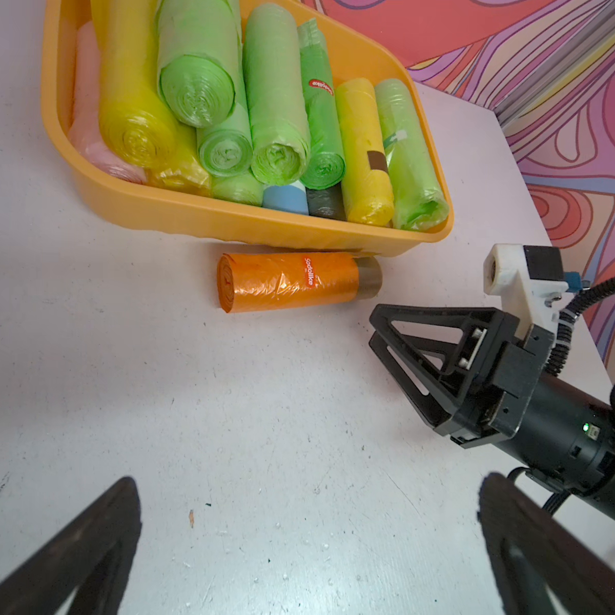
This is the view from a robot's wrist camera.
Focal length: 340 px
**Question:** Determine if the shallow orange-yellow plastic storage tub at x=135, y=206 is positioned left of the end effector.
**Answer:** Yes.

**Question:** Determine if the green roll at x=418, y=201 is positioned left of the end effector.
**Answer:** No.

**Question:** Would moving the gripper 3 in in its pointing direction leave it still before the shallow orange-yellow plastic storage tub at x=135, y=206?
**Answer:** Yes.

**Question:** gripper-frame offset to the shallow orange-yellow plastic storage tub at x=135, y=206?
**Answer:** Left: 0.109 m / up: 0.040 m / forward: 0.160 m.

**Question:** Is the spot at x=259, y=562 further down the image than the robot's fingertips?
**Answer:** Yes.

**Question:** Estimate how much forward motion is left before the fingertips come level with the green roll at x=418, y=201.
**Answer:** Approximately 0.258 m.

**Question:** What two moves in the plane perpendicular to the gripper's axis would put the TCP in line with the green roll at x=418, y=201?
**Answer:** Right: 0.104 m / up: 0.023 m.

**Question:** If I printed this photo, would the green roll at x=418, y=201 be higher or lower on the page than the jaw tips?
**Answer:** Higher.

